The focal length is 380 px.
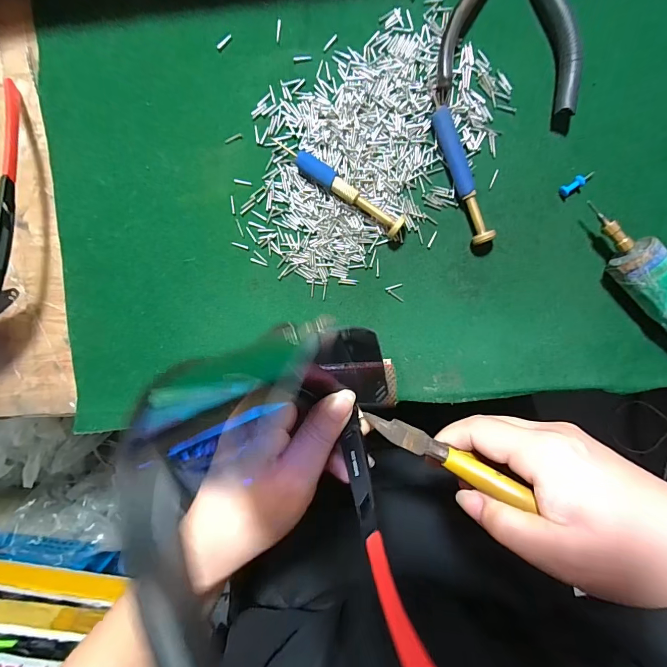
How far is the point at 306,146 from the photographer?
0.245 m

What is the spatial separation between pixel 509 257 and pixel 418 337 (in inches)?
3.14

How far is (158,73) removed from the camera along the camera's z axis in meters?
0.250

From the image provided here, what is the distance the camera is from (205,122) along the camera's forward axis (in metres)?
0.250

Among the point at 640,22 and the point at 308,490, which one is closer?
the point at 308,490

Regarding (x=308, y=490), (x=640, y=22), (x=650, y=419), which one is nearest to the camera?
(x=308, y=490)

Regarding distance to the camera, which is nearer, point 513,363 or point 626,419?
point 513,363

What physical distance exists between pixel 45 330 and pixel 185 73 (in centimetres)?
20.1

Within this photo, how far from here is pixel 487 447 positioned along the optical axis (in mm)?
189

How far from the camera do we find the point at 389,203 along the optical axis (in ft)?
0.810

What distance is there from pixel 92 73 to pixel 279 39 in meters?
0.125

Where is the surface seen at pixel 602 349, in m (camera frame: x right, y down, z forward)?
(0.182, 0.011, 0.256)

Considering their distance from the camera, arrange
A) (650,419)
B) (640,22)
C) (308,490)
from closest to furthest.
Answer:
(308,490), (640,22), (650,419)

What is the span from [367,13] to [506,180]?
137 millimetres

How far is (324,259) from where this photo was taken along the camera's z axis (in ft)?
0.830

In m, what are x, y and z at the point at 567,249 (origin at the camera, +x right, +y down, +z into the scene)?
(0.154, -0.055, 0.249)

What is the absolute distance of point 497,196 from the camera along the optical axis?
0.811ft

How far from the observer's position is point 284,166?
24.7 centimetres

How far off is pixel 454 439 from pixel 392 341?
0.262 ft

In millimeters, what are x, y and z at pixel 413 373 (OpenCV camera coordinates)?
(56, 28, 261)

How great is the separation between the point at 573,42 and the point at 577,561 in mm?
276

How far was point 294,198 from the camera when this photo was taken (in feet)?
0.815

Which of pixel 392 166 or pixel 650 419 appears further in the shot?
pixel 650 419
